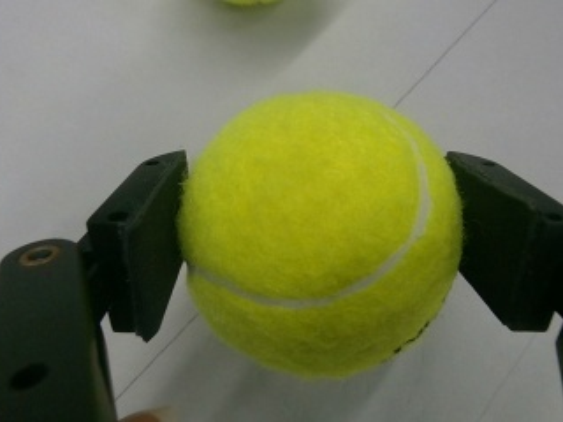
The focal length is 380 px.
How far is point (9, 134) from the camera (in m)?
0.142
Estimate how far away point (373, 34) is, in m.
0.165
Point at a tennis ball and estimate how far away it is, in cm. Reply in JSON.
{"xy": [319, 213], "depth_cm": 7.6}
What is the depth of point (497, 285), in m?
0.086
